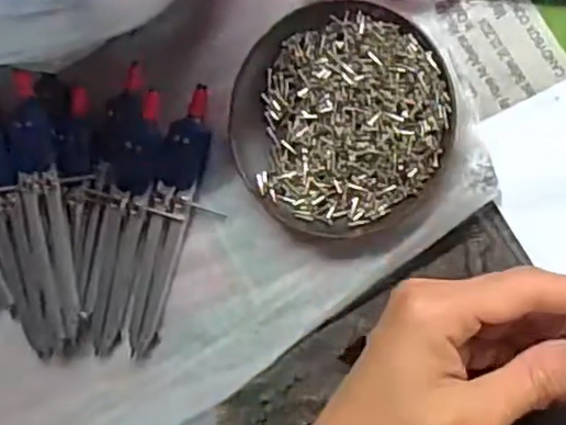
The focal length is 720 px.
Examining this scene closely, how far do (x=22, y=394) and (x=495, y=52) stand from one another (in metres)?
0.341

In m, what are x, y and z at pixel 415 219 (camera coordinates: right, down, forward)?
(0.066, 0.003, 0.350)

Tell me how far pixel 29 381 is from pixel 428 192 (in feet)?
0.889

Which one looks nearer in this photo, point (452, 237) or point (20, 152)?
point (452, 237)

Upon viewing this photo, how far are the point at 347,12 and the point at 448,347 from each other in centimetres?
18.4

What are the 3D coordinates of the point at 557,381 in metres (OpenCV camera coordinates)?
(0.104, 0.064, 0.259)

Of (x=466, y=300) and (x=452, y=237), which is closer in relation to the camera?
(x=466, y=300)

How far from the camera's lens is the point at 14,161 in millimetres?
436

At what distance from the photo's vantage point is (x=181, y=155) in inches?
16.28

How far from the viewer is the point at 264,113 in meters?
0.385

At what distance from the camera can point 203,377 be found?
1.365 ft

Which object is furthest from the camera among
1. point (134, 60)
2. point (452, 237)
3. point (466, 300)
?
point (134, 60)

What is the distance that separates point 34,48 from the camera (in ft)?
1.111

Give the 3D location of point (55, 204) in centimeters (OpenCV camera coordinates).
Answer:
(-12.3, -0.5, 43.3)

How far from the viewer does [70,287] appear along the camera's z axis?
43.8 centimetres

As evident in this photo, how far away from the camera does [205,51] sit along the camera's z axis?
412mm

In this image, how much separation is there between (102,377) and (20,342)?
60 millimetres

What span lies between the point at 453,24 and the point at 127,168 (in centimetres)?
19.7

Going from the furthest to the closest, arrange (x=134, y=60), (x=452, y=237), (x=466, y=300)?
(x=134, y=60) → (x=452, y=237) → (x=466, y=300)

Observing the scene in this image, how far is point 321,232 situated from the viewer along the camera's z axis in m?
0.368

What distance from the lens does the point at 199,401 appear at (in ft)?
1.370

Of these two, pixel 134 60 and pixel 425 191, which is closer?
pixel 425 191

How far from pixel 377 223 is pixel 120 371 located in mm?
180
